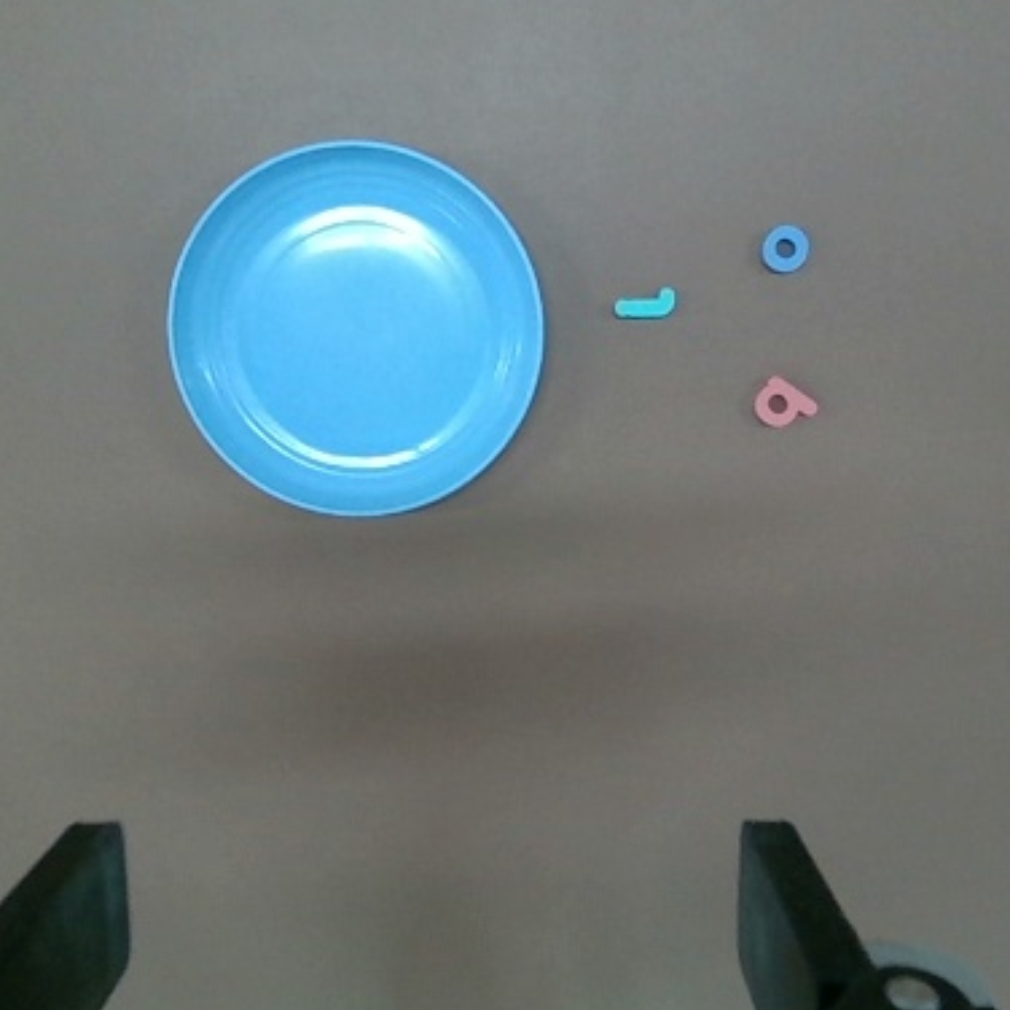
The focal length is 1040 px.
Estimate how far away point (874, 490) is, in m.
0.59
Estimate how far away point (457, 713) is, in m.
0.61
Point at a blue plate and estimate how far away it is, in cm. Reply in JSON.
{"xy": [358, 363], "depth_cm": 57.0}
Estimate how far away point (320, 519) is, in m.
0.59
